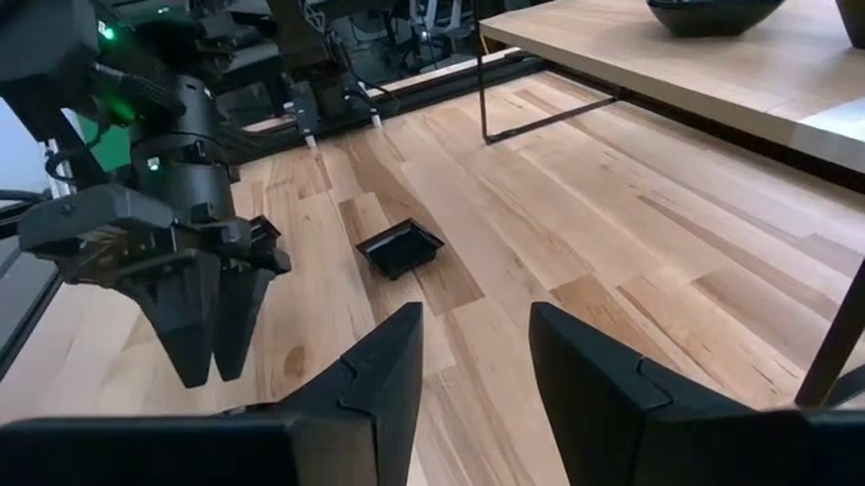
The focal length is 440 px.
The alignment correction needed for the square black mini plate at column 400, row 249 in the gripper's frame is 5 centimetres left and 9 centimetres down.
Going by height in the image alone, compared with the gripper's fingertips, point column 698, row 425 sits lower.
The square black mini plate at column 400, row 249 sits 29 centimetres from the gripper's fingertips.
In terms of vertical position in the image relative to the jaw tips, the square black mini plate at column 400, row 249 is further up.
